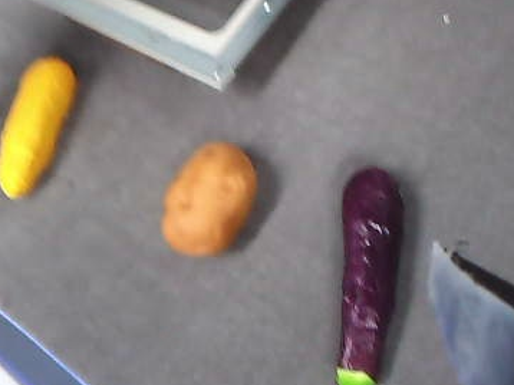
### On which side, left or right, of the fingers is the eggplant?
Right.

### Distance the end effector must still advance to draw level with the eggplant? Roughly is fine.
0.26 metres.

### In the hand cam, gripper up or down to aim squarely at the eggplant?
Down.

